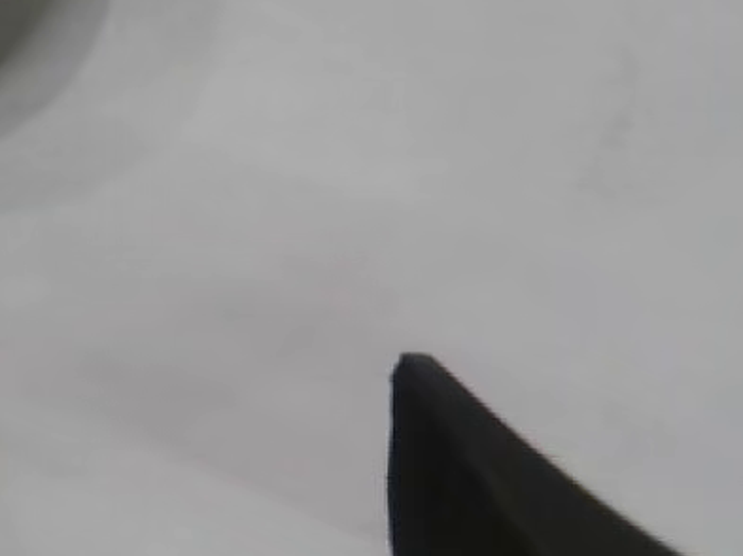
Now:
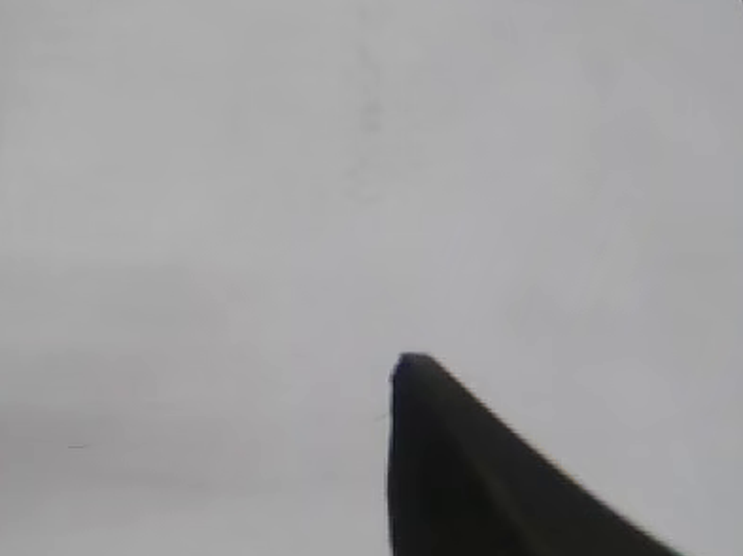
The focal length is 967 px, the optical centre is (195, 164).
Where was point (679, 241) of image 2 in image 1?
out of view
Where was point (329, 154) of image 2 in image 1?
[553, 161]
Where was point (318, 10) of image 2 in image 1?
[579, 1]
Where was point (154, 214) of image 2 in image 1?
[350, 178]
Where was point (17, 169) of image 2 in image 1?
[224, 96]
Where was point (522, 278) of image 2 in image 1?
[737, 353]
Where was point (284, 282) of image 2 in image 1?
[470, 285]
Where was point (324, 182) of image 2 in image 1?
[539, 190]
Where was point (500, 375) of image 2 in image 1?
[684, 449]
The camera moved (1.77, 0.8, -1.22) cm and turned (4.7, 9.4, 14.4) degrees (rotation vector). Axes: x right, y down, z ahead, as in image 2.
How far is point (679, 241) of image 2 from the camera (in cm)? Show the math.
Same point in image 1: out of view, so can't triangulate
Estimated depth: about 36.7 cm
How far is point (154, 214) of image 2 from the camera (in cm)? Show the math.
Same point in image 1: (350, 178)
Lens distortion: small
Without the rotation = (350, 178) rotated by (-4.7, -9.4, -14.4) degrees = (200, 237)
Parallax in x = 200 - 154 = 46 px
Pixels from centre = 200 - 195 = 5 px
Depth = (focal length * move right - pixels from centre * move ahead) / parallax = (967 * 1.77 - 5 * (-1.22)) / 46 = (1711.59 - (-6.1)) / 46 = 1717.69 / 46 = 37.3 cm
